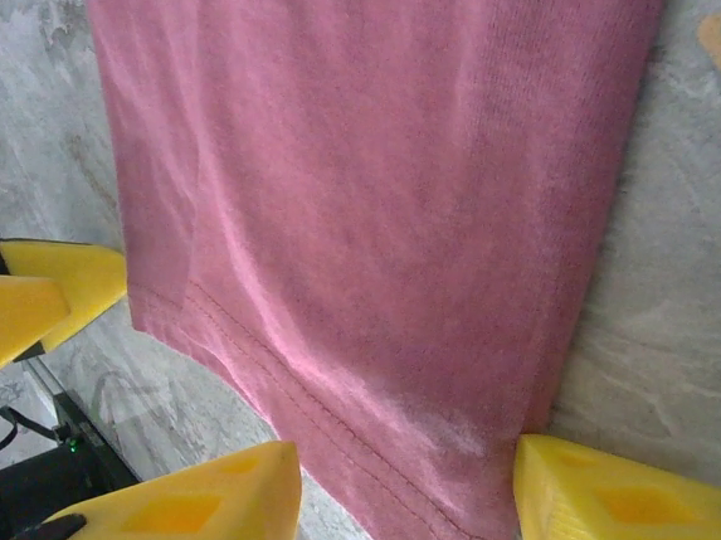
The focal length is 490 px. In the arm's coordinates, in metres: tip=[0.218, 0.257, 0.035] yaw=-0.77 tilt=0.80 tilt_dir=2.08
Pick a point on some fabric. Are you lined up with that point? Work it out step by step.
Fabric: pixel (370, 160)
Going straight down, the gripper lands at: (449, 434)
Gap right in the image ≈ -0.023 m
Gap up in the image ≈ 0.056 m
Image right, in the arm's axes = (cos(yaw), sin(yaw)) = (cos(-0.77), sin(-0.77)) = (0.718, -0.696)
Image up, in the arm's axes = (-sin(yaw), cos(yaw)) = (0.696, 0.718)
Move = gap right * image right + gap up * image up = -0.023 * (0.718, -0.696) + 0.056 * (0.696, 0.718) = (0.022, 0.056) m
Target = tip + move = (0.218, 0.257) + (0.022, 0.056) = (0.240, 0.313) m
Length of the move = sqrt(0.022^2 + 0.056^2) = 0.060 m
Lined up (within 0.02 m)? 0.060 >= 0.02, so no
